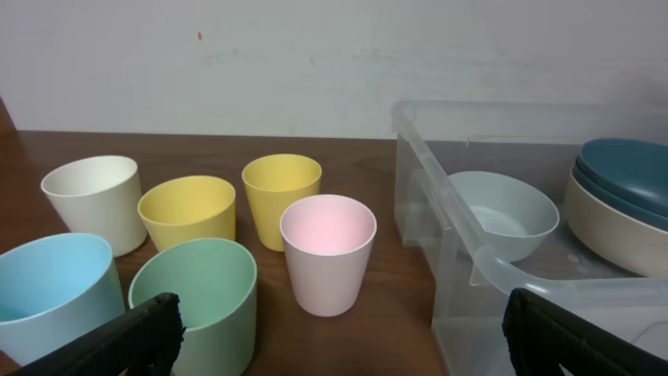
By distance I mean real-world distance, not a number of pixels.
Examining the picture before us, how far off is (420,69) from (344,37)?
12.9cm

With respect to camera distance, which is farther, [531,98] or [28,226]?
[531,98]

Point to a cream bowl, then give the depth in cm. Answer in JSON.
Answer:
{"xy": [616, 226], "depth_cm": 30.7}

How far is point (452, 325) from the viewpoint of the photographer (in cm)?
23.7

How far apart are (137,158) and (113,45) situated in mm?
180

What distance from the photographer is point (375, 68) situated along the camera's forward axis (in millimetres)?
537

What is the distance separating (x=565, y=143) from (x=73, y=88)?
72.8cm

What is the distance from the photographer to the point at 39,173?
47.1cm

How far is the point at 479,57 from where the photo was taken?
52.8 cm

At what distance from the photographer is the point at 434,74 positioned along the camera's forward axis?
541mm

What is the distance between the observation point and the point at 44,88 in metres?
0.556

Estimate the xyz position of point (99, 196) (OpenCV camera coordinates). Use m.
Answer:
(-0.208, 0.007, 0.295)

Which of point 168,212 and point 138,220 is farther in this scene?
point 138,220

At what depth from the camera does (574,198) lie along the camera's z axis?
0.349 meters

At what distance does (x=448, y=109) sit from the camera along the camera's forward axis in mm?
362

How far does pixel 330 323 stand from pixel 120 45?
1.729 feet

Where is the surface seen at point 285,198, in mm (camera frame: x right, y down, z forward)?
(-45, 9, 303)

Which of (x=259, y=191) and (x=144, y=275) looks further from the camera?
(x=259, y=191)
